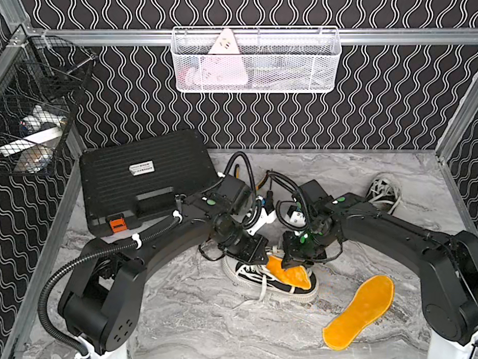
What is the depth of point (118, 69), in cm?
105.2
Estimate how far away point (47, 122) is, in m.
0.916
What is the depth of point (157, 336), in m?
0.867
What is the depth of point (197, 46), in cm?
94.9
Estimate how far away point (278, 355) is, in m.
0.841
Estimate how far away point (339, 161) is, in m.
1.209
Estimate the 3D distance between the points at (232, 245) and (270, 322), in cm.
24.0
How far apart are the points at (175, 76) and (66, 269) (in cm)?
59.6
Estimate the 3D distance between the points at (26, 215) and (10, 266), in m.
0.130
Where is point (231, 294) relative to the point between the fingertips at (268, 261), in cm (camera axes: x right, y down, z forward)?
-8.6, 9.0, 5.3
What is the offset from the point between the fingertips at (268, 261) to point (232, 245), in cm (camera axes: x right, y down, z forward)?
-7.9, -5.2, -10.2
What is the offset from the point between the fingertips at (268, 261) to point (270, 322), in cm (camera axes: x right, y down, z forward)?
0.5, 14.4, 0.9
